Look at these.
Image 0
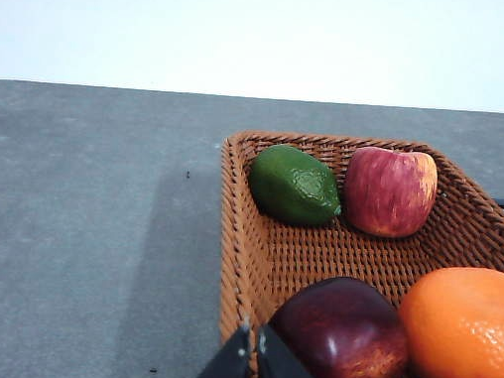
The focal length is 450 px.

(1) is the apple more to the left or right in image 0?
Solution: Right.
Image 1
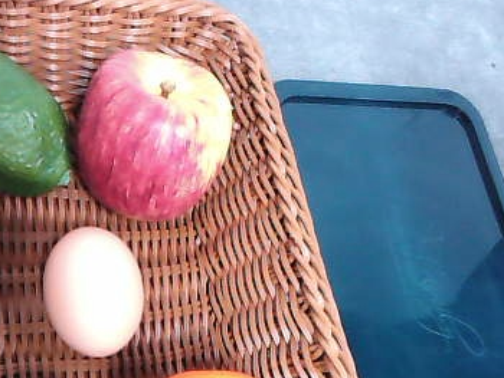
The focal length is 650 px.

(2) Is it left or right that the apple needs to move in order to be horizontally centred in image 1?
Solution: Right.
